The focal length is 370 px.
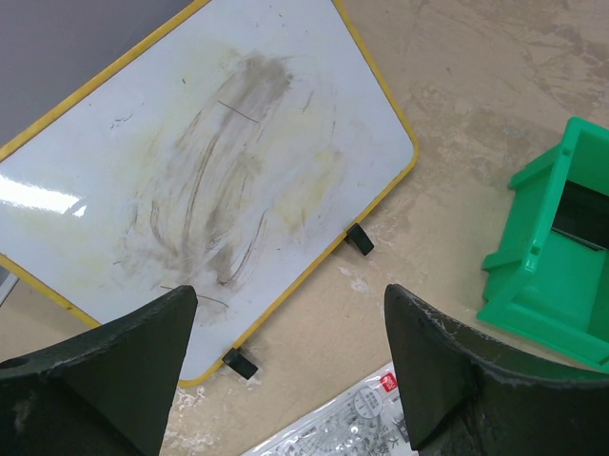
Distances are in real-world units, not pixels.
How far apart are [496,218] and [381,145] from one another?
0.14m

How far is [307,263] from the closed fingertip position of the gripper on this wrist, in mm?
174

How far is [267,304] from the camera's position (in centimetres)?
31.2

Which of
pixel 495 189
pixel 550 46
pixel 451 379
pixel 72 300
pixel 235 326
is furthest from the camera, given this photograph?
pixel 550 46

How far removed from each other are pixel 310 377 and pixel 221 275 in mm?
124

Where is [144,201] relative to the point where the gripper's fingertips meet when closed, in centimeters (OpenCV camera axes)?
(-10.6, -4.5, 10.6)

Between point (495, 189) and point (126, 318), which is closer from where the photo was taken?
point (126, 318)

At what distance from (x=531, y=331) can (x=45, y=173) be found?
14.84 inches

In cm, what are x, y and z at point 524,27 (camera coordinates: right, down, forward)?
(24.7, -23.4, 41.8)

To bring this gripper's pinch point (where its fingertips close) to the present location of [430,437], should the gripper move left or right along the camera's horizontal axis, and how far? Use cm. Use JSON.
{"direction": "right", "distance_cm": 4.0}

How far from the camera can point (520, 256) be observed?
288 mm

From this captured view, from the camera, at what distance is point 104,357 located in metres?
0.08

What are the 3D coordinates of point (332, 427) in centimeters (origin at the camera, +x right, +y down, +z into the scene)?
(2.0, 16.7, 31.3)

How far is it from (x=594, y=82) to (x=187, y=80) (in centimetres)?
42.9

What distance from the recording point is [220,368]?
1.075 ft

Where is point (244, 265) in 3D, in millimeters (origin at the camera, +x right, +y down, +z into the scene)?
(-52, 27, 296)

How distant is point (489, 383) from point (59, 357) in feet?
0.28

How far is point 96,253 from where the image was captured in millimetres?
247

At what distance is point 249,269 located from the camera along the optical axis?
299 millimetres

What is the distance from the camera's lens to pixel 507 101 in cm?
39.6

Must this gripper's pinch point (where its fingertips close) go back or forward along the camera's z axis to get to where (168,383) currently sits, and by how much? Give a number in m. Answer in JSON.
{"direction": "back", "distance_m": 0.031}

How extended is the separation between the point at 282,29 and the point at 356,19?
0.19 m

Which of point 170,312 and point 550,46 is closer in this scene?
point 170,312

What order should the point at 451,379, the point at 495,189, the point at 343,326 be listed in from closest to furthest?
1. the point at 451,379
2. the point at 343,326
3. the point at 495,189

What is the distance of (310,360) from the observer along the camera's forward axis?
1.083 feet

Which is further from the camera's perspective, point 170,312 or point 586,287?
point 586,287

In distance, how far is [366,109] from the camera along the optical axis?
12.48 inches
